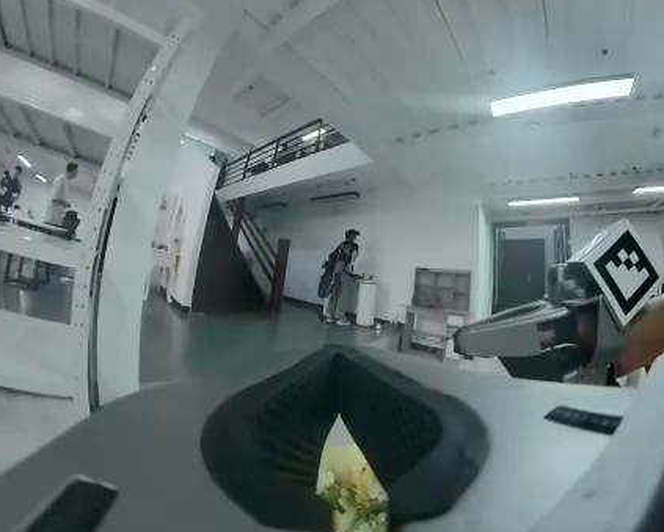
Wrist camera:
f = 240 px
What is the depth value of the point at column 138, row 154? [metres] The camera is 0.923 metres from the point at column 138, row 154.
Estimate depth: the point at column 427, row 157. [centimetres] Roughly 304.1 centimetres from the viewpoint.
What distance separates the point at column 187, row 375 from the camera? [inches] 59.2 inches, roughly.
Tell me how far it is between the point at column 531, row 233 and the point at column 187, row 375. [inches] Straight line: 305.1 inches.
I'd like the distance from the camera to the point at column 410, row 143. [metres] Close to 2.761 metres.
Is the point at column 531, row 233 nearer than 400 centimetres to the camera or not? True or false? false
